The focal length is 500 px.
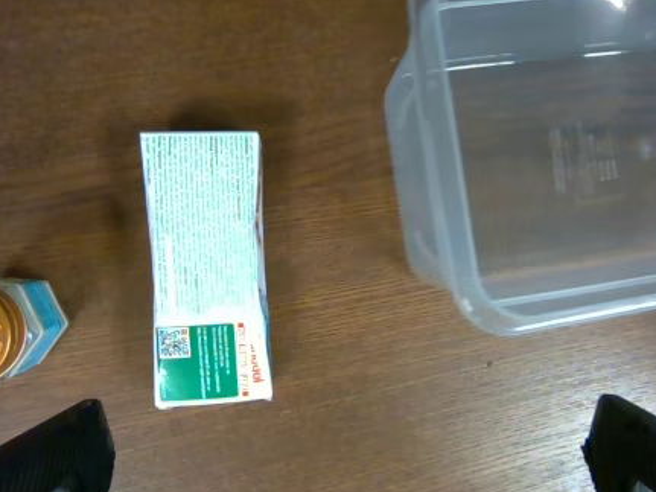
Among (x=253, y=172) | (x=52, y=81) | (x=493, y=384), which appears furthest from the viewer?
(x=493, y=384)

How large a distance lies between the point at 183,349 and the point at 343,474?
0.107m

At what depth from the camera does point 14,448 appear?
0.075m

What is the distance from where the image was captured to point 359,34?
259 mm

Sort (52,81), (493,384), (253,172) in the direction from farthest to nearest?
(493,384), (52,81), (253,172)

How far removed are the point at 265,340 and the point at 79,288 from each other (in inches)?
3.74

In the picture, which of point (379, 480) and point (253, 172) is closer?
point (253, 172)

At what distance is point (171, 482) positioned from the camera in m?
0.243

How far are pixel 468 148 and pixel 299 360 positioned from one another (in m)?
0.143

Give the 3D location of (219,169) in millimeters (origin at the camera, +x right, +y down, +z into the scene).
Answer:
(-47, -33, 218)

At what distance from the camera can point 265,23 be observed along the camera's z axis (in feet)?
0.833

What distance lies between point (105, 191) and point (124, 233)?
0.073 ft

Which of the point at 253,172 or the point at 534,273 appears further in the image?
the point at 534,273

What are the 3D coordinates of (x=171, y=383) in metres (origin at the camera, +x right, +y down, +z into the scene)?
(-0.067, 0.059, 0.216)

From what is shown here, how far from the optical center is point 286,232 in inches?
9.92

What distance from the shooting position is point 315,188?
254 millimetres

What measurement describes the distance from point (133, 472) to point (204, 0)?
235 mm

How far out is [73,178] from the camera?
24.2 centimetres

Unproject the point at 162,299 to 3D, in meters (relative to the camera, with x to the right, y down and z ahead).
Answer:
(-0.071, 0.023, 0.215)

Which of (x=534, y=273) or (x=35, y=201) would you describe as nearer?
(x=35, y=201)

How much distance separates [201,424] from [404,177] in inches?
6.31

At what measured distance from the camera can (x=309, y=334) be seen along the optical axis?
252 millimetres

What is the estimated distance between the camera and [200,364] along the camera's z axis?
0.712 ft
